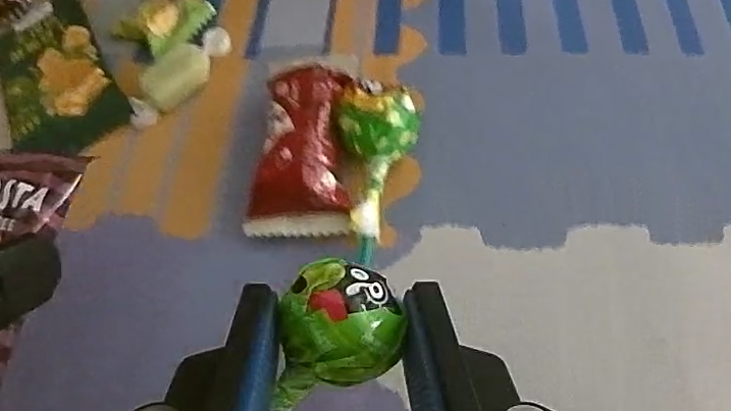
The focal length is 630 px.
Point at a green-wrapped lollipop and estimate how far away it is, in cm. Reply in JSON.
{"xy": [338, 311], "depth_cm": 10.3}
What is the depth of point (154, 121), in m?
0.225
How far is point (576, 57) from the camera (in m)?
0.213
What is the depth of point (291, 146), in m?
0.186
